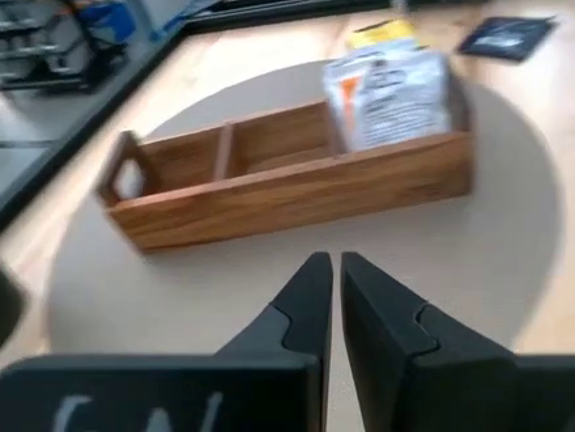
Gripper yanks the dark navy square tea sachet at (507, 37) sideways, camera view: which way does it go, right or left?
left
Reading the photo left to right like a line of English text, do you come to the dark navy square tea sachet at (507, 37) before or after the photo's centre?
after
